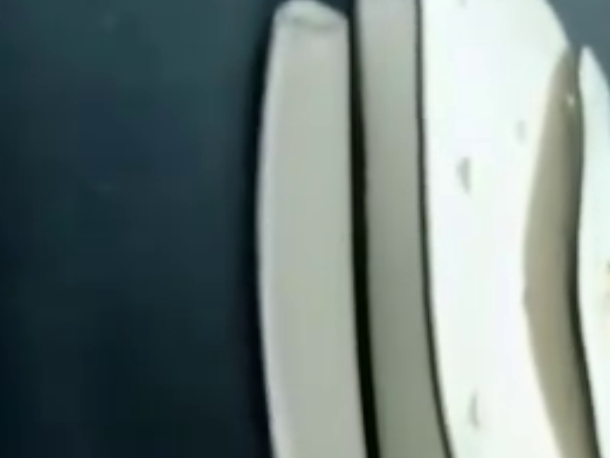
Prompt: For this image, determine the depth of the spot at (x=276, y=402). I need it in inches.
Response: 4.7 inches

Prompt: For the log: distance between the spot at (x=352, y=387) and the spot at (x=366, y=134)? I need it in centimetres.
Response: 7.3 centimetres

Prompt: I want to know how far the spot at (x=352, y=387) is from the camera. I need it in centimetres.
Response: 12.8 centimetres

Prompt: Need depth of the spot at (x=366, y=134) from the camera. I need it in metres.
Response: 0.148 metres

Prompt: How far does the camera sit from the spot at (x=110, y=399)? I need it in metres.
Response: 0.100 metres

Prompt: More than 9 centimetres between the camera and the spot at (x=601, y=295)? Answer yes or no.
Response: yes

